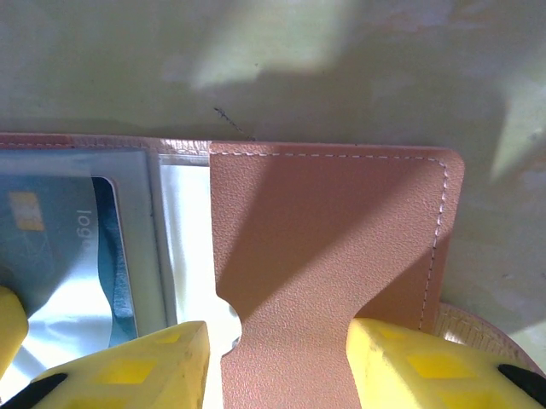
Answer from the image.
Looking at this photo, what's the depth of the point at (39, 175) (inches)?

3.3 in.

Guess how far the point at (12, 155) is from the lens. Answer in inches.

3.3 in.

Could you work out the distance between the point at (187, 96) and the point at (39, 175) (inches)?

1.7 in.

